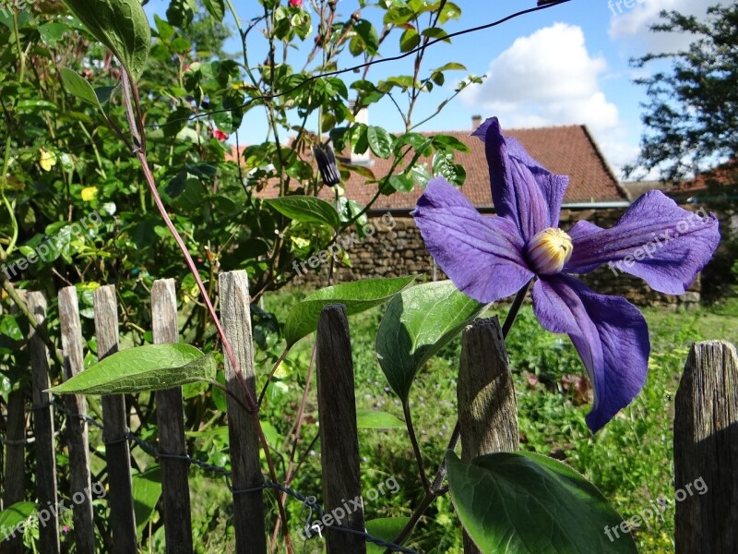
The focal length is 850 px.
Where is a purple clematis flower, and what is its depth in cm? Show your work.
Location: (560, 256)
Endpoints: (430, 184), (682, 292)
Apparent size = sqrt((682 - 430)^2 + (292 - 184)^2) = 274 px
Real size ≈ 10.2 cm
Distance = focal length * real size / apparent size = 850 * 10.2 / 274 = 31.6 cm
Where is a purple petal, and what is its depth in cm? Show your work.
Location: (597, 340)
Endpoints: (558, 275), (632, 399)
Apparent size = sqrt((632 - 558)^2 + (399 - 275)^2) = 144 px
Real size ≈ 5.3 cm
Distance = focal length * real size / apparent size = 850 * 5.3 / 144 = 31.3 cm
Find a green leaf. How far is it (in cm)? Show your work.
Location: (141, 371)
Endpoints: (49, 390), (213, 358)
Apparent size = sqrt((213 - 49)^2 + (390 - 358)^2) = 167 px
Real size ≈ 6.5 cm
Distance = focal length * real size / apparent size = 850 * 6.5 / 167 = 33.1 cm
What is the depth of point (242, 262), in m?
0.414
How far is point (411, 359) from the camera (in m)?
0.324
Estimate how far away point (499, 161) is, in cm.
32.2
